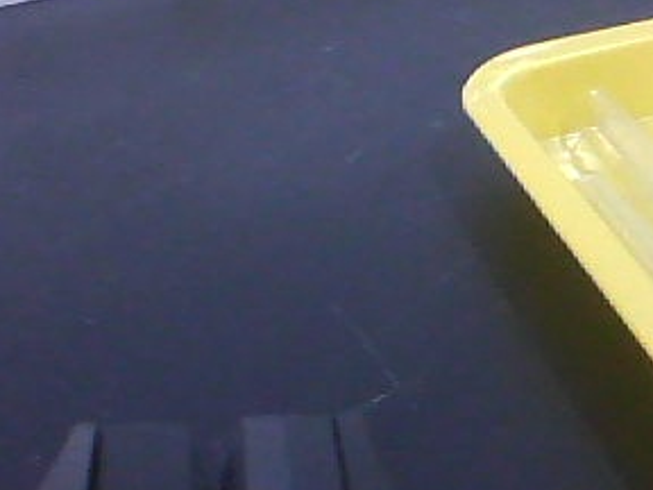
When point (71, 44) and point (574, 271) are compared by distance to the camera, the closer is point (574, 271).
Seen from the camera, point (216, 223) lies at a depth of 42.0 cm.
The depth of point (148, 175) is 45.3 cm.
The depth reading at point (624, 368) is 33.6 cm.
